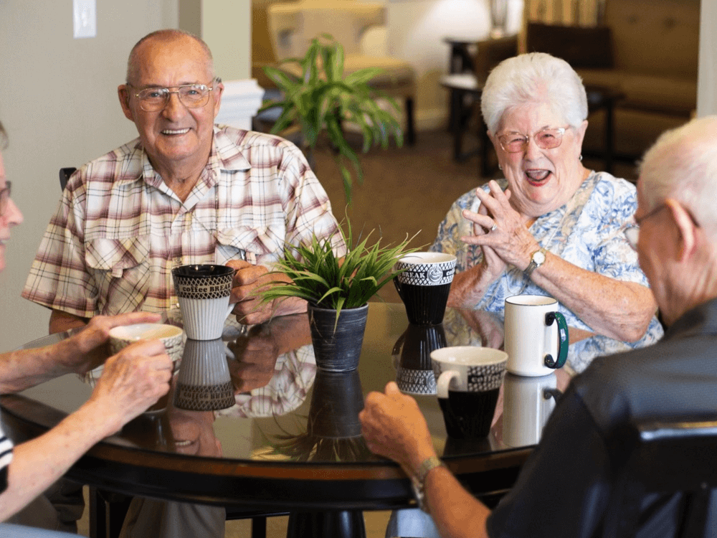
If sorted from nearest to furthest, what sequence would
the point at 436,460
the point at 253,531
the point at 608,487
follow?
the point at 608,487 → the point at 436,460 → the point at 253,531

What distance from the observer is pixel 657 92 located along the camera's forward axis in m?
7.00

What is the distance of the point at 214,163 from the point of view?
90.7 inches

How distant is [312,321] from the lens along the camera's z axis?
164cm

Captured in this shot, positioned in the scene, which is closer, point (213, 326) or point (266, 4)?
point (213, 326)

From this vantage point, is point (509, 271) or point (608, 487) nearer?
point (608, 487)

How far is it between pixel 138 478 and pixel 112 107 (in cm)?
236

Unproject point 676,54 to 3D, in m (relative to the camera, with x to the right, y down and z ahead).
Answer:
(2.16, -1.46, 7.13)

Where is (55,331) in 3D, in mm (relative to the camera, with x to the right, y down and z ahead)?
(-649, 134, 2237)

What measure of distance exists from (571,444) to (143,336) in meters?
0.80

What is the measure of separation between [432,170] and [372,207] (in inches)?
49.5

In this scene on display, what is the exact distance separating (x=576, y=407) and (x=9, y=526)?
37.6 inches

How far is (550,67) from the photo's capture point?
2110 mm

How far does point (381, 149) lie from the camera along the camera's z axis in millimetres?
8321

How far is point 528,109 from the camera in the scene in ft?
6.93

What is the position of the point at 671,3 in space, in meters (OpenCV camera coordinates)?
(2.12, -1.80, 7.12)

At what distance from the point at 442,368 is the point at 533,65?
0.93 meters

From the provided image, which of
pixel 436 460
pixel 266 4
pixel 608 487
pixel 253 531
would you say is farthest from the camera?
pixel 266 4

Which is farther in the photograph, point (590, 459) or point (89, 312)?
point (89, 312)

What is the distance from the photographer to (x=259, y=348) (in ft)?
5.98

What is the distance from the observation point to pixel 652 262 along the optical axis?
1.21 meters

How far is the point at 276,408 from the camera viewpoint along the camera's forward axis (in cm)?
151

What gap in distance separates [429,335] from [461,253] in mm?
391
